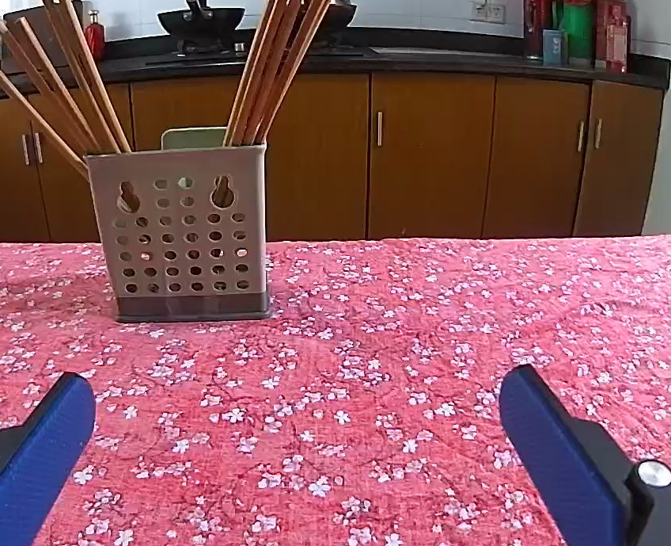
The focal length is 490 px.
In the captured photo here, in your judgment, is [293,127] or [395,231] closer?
[293,127]

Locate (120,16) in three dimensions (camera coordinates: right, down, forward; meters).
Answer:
(-0.908, -1.086, 1.731)

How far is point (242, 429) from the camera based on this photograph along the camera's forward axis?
28.2cm

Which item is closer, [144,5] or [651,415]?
[651,415]

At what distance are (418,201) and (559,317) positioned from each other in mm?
1257

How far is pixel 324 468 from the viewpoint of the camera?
258 mm

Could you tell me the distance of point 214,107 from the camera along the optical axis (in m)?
1.42

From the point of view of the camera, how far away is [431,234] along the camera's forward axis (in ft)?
5.53

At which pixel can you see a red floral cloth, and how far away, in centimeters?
[378, 391], 31.9 centimeters

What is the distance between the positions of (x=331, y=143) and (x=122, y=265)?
1226 millimetres

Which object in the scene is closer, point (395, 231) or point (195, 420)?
point (195, 420)

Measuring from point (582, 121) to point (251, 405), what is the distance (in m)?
1.65

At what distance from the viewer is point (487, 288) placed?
17.49 inches

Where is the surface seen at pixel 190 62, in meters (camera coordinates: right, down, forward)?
(-0.456, -0.665, 1.400)

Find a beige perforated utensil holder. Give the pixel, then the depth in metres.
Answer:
[187,233], 0.353 metres

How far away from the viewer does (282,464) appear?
0.26 m

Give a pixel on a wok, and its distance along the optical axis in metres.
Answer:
(201, 20), 1.432 metres

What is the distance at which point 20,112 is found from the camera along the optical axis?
1.35m

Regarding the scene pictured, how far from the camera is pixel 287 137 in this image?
148.4 centimetres

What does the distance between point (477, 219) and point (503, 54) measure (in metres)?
0.84
